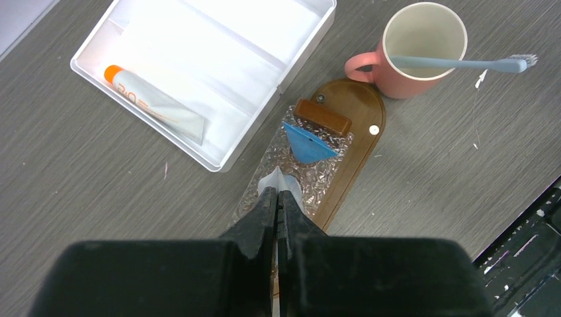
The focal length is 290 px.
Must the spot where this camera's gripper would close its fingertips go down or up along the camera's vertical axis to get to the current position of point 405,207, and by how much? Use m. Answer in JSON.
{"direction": "down", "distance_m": 0.044}

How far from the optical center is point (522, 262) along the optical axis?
0.35 m

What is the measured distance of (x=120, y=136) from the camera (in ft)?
1.38

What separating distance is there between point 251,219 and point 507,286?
1.337ft

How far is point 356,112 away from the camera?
362 mm

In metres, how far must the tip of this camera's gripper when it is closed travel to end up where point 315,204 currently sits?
0.15

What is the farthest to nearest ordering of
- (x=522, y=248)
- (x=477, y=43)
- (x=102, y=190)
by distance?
(x=102, y=190) > (x=477, y=43) > (x=522, y=248)

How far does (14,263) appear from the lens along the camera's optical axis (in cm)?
42.2

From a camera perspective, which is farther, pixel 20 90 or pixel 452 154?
pixel 20 90

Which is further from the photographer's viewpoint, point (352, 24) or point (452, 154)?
point (352, 24)

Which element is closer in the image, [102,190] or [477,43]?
[477,43]

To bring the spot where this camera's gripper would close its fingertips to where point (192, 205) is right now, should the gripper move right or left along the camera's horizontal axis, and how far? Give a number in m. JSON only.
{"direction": "left", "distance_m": 0.120}

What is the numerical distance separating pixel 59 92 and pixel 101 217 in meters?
0.21

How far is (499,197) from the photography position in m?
0.36

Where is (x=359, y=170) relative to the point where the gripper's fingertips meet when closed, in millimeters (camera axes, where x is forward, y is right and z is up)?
(206, 101, 6)

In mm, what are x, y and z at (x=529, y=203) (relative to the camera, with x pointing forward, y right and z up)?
(356, 314, -55)

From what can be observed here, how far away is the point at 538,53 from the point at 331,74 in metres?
0.27

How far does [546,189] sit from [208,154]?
43.9 cm

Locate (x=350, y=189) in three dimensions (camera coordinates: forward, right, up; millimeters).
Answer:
(380, 93, -39)

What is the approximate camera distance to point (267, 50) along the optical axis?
1.325ft

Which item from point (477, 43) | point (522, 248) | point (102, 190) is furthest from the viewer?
point (102, 190)

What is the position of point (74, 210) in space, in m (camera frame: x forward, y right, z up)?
(0.420, -0.305, -0.074)

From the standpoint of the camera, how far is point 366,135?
0.36m

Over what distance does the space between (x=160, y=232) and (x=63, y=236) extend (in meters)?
0.15

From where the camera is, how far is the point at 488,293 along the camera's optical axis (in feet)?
1.15

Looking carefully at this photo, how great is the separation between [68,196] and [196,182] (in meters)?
0.20

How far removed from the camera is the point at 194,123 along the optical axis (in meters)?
0.38
